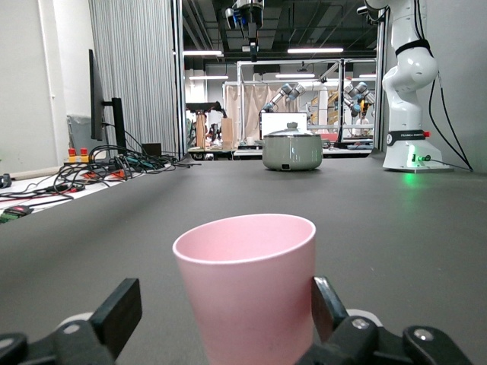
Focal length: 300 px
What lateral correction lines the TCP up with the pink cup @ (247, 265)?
11 millimetres to the right.
